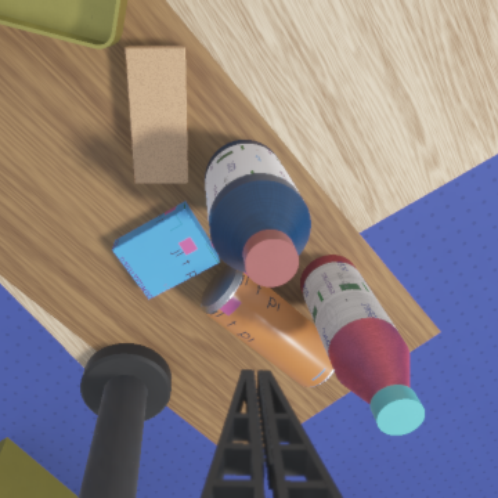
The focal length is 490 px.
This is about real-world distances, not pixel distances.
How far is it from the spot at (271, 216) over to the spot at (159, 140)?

5.2 inches.

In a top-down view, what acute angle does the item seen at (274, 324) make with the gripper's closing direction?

42°.

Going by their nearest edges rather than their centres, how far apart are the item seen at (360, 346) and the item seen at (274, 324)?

0.3 inches.

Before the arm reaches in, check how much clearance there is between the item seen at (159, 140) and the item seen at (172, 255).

0.9 inches.

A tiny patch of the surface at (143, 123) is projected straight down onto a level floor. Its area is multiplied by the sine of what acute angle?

90°.

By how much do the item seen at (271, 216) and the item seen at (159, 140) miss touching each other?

0.5 inches.

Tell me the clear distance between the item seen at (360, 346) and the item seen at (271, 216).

2.8 inches.

